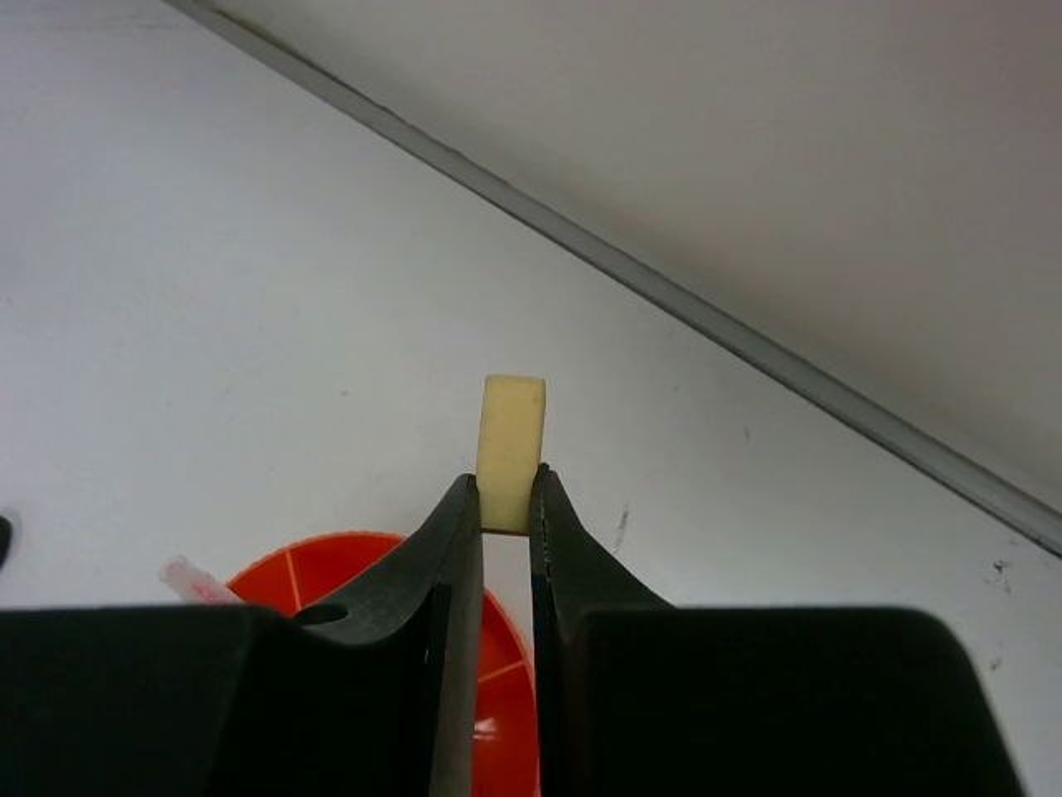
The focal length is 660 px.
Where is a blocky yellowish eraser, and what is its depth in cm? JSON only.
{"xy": [515, 399], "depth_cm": 13.9}
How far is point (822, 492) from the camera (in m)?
0.334
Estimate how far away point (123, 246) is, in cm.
47.8
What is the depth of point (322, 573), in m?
0.257
